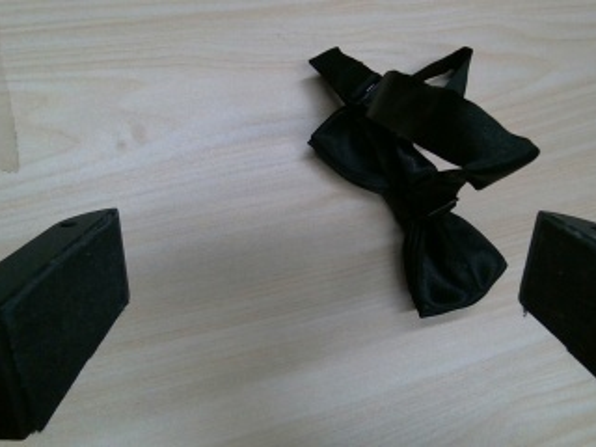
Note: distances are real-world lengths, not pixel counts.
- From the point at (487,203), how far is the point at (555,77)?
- 8.8 cm
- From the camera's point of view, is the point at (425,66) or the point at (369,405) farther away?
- the point at (425,66)
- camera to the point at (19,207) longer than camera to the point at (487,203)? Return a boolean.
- false
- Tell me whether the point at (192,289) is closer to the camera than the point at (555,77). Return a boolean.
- true
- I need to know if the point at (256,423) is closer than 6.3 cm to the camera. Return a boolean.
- false
